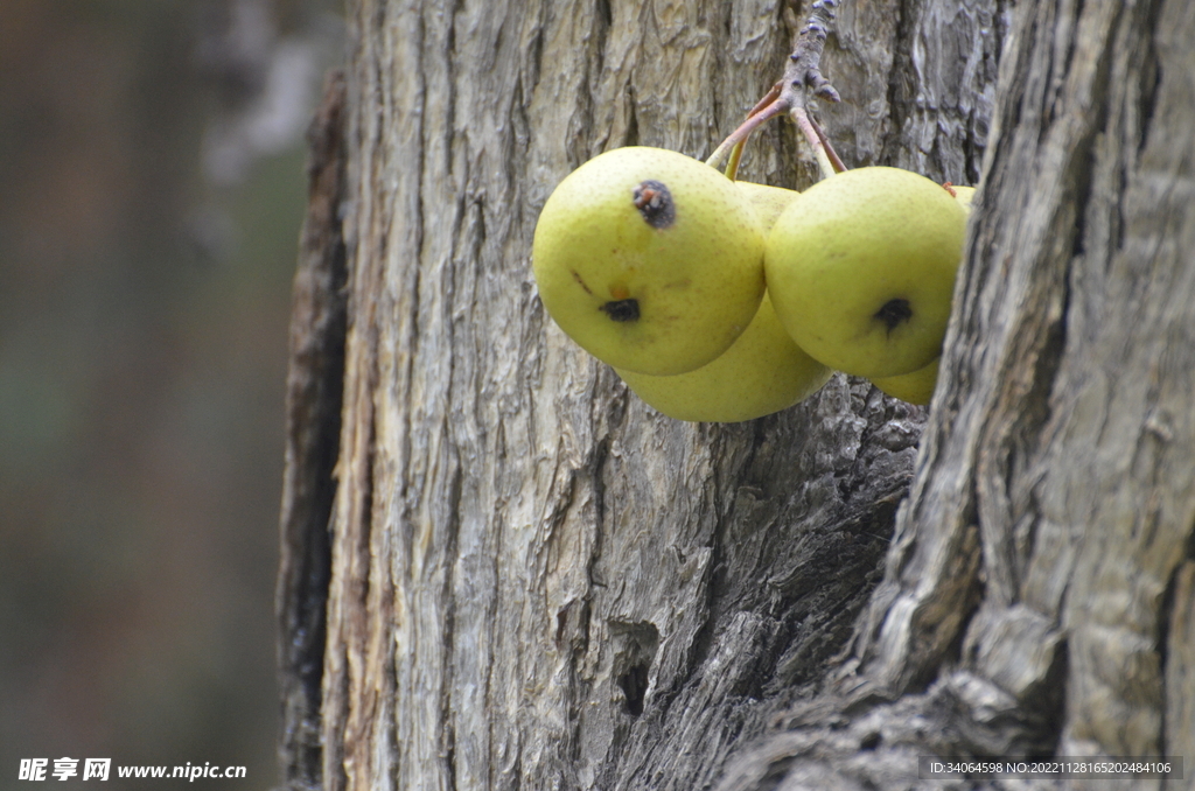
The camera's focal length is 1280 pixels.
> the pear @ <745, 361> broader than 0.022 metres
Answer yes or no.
yes
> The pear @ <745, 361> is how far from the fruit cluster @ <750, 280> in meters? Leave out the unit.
0.026
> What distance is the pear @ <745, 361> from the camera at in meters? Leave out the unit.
0.278
